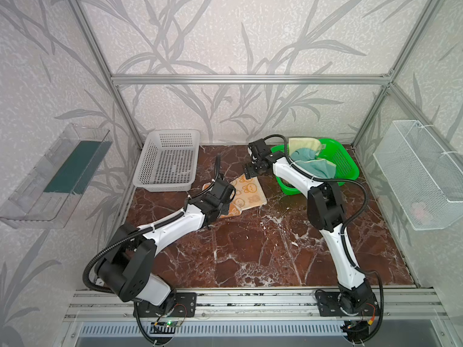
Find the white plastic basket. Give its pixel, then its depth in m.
(168, 162), 1.156 m
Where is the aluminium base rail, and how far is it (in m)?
(416, 313), 0.736 m
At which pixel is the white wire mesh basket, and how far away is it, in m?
(421, 193), 0.803 m
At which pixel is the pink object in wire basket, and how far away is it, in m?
(419, 211), 0.769 m
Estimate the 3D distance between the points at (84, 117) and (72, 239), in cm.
44.1
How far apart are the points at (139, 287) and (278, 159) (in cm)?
52.6
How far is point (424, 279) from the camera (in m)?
0.83
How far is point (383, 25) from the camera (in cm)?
83.0
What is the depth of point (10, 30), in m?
0.56
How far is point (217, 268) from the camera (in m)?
0.83
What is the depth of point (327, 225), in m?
0.62
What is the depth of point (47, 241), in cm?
67.4
